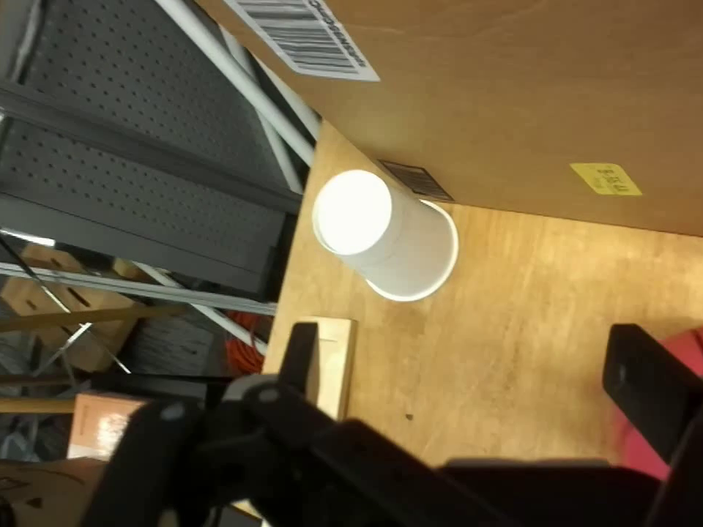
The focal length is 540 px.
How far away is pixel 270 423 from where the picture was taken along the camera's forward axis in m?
0.106

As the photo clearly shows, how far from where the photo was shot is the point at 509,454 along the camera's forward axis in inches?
15.07

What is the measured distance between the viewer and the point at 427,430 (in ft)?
1.357

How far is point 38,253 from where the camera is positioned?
1.787 metres

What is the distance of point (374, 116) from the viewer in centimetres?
30.0

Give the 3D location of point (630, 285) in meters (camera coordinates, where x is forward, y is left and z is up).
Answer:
(0.371, -0.195, -0.016)

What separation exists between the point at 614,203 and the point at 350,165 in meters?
0.237

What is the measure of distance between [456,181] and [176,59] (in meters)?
0.826

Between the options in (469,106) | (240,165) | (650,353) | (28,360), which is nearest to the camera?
(650,353)

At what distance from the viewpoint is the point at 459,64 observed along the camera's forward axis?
0.710 feet

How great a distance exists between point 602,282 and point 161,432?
0.352 m

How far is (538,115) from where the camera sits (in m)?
0.238

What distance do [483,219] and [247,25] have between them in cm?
25.3

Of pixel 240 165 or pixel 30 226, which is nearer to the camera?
pixel 30 226

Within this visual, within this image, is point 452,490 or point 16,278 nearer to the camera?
point 452,490

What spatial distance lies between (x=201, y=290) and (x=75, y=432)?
0.552 meters

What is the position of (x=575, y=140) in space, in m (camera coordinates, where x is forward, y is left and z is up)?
(0.255, -0.107, 0.059)

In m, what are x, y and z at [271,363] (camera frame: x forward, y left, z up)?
(0.489, 0.073, -0.091)

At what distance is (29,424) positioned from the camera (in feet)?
5.333

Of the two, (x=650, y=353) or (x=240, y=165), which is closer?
(x=650, y=353)

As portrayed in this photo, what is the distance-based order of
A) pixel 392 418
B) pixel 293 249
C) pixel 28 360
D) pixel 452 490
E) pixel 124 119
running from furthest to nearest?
pixel 28 360
pixel 124 119
pixel 293 249
pixel 392 418
pixel 452 490

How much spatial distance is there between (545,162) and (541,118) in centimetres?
5.4

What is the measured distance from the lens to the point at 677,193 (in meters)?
0.283
